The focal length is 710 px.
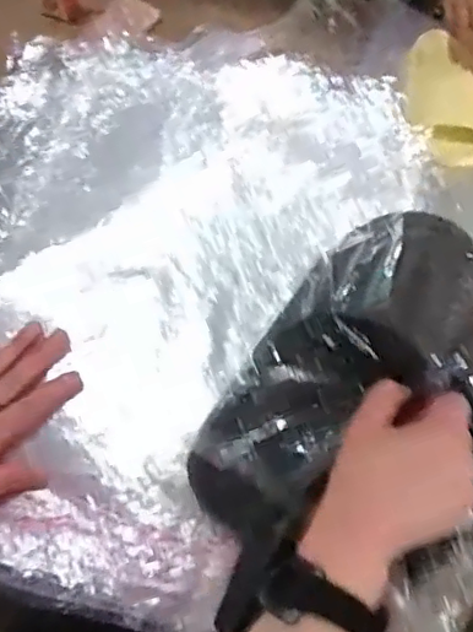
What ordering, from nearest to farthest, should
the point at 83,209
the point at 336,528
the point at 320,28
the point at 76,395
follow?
the point at 76,395 < the point at 83,209 < the point at 336,528 < the point at 320,28

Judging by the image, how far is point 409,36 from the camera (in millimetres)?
1104

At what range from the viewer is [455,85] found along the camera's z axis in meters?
1.015

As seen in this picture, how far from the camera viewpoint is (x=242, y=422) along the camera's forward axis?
50.7 cm

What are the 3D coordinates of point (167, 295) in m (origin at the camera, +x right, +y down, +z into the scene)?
(-0.058, -0.018, 0.597)

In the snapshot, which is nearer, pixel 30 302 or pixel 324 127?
pixel 30 302

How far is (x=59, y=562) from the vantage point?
51.0 cm

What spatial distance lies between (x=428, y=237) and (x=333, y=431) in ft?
0.550

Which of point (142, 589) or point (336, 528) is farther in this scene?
point (336, 528)

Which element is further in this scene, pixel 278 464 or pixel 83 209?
pixel 83 209

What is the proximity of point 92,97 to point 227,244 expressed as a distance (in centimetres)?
17.9

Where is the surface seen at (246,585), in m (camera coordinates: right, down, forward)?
(0.006, 0.170, 0.464)

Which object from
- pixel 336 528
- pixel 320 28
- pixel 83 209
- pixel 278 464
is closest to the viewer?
pixel 278 464

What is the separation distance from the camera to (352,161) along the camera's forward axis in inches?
25.45

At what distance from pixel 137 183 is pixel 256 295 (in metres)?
0.147

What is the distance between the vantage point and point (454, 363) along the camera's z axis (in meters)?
0.483

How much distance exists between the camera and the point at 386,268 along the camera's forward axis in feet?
1.673

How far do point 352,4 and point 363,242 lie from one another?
2.809 ft

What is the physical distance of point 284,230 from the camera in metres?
0.634

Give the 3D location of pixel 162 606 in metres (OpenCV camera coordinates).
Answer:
(-0.053, 0.203, 0.512)

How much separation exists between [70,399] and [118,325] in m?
0.072

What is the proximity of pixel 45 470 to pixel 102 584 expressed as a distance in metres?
0.092

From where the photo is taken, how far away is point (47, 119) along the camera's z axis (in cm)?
62.2
